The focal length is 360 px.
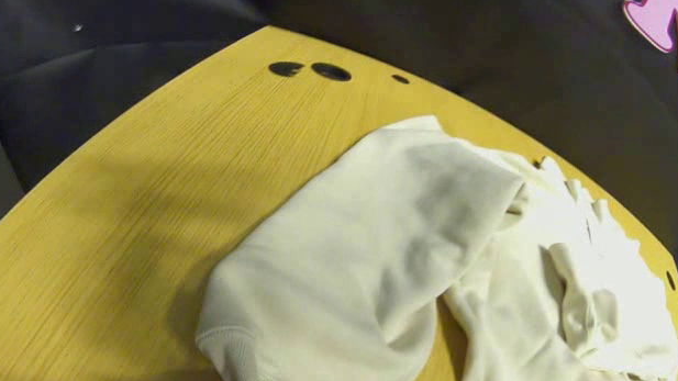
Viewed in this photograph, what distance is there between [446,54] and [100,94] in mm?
557

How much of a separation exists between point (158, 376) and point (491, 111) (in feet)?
2.000

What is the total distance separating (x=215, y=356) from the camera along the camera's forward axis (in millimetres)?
131

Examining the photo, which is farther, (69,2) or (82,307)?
(69,2)

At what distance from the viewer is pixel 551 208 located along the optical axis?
1.227 feet

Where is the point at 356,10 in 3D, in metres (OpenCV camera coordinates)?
(0.044, -0.305, 0.463)

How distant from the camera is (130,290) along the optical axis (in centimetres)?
15.5

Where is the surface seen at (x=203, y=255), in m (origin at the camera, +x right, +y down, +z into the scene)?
(-0.078, 0.042, 0.190)

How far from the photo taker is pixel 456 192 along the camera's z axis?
10.27 inches

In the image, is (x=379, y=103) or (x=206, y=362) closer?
(x=206, y=362)

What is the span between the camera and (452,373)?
0.617 ft

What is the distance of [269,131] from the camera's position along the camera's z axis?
307 mm

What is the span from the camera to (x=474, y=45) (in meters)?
0.456

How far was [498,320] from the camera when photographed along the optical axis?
230 mm

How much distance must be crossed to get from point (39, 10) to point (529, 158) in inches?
30.14

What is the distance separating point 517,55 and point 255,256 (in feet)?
1.613

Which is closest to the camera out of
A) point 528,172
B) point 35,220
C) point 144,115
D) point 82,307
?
point 82,307

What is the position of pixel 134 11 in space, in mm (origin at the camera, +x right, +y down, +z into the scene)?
(-281, -331, 409)

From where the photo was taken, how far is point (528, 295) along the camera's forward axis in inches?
9.88

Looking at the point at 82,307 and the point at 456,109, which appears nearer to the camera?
the point at 82,307

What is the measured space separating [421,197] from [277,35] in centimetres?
40.8

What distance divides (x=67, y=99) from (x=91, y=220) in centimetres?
42.7

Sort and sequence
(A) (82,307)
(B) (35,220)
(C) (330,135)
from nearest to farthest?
(A) (82,307), (B) (35,220), (C) (330,135)
